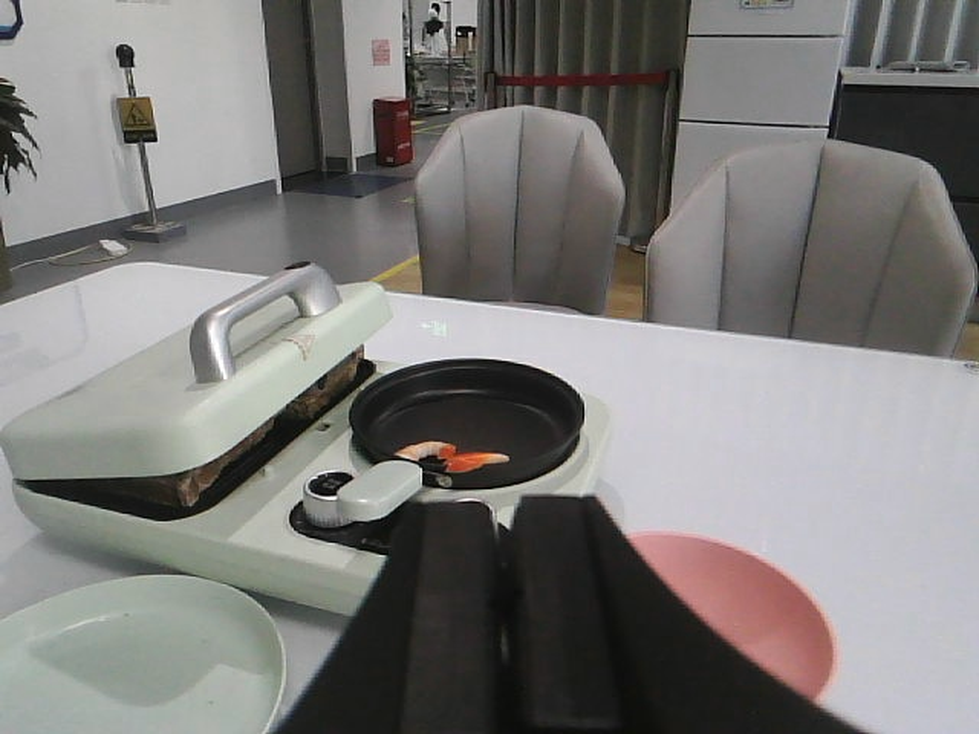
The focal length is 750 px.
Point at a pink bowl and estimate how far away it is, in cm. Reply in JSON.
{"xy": [753, 604], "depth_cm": 38.5}
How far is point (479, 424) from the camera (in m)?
0.550
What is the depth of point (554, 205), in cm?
177.3
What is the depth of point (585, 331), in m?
0.879
